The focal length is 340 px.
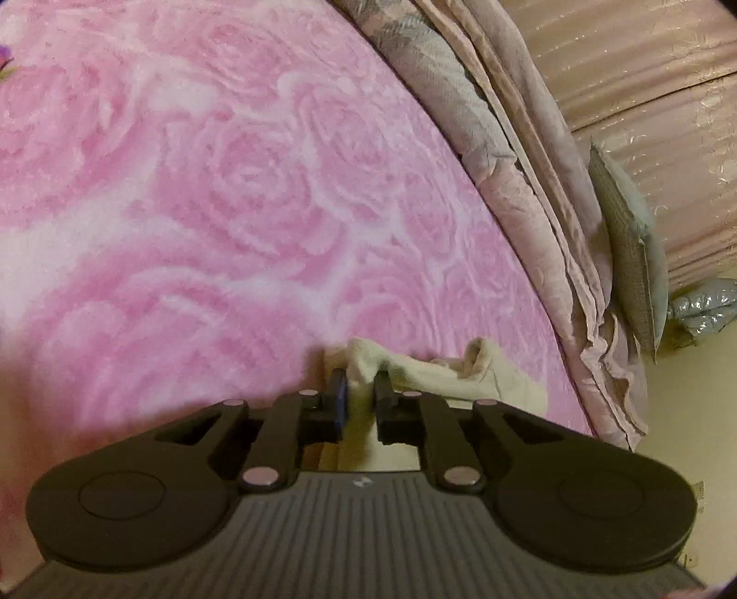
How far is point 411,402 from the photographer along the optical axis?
10.2 cm

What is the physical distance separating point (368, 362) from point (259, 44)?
24.2 centimetres

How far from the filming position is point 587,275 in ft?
1.661

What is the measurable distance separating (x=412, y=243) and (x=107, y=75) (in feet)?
0.788

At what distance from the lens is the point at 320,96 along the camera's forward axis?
0.241 meters

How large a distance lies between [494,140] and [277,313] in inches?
15.87

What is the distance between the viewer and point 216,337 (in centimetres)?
12.6

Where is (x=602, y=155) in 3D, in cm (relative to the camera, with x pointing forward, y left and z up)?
(61.4, -57.2, 32.9)

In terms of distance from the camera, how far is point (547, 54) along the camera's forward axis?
1.065 m

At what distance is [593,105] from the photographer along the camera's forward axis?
3.651 feet

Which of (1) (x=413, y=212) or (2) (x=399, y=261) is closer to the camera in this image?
(2) (x=399, y=261)

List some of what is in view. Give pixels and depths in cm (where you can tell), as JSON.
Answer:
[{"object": "small pale yellow-cream cloth garment", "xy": [442, 373], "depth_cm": 16.7}, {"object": "ribbed beige curtain", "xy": [645, 92]}, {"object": "crinkled silver bag", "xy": [705, 309]}, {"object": "grey cushion", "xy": [631, 258], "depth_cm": 48.2}]

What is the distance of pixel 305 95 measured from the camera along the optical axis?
8.85 inches

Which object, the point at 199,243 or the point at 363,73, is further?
the point at 363,73

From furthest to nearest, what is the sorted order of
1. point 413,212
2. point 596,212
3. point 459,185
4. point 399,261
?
1. point 596,212
2. point 459,185
3. point 413,212
4. point 399,261

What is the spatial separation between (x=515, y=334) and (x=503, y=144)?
259mm

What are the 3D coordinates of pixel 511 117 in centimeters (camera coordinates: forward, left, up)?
(40.6, -21.3, 25.1)

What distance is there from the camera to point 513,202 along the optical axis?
45.0cm
